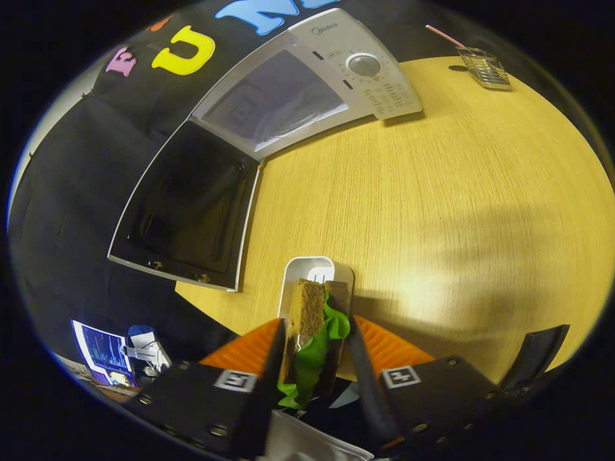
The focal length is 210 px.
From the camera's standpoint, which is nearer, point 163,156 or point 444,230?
point 444,230

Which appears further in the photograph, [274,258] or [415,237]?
[274,258]

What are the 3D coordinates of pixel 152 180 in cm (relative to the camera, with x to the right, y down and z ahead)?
(-25.5, -9.7, 26.7)

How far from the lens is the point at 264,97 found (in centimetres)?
31.0

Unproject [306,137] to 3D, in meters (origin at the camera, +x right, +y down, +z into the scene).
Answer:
(-0.004, -0.234, 0.422)

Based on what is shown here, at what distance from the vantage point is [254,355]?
0.087 metres

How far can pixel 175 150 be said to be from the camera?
311 mm

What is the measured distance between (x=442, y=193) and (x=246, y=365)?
0.250 m

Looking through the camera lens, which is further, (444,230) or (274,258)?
(274,258)

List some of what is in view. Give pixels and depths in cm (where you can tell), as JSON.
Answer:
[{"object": "white microwave", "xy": [348, 58]}, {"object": "lit screen", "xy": [104, 352]}, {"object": "small white tray", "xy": [309, 268], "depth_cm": 25.3}, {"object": "clear glass holder", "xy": [485, 67]}, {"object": "round wooden table", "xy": [444, 191], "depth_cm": 19.7}]

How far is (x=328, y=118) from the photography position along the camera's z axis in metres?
0.329

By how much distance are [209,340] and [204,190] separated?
4.060 feet

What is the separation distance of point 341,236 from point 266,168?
0.321 m

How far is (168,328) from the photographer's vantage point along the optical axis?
0.891 metres

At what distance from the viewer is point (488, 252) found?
0.145 meters

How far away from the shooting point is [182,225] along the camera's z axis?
12.01 inches

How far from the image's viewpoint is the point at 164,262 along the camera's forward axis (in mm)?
261

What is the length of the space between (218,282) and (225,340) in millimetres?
1189
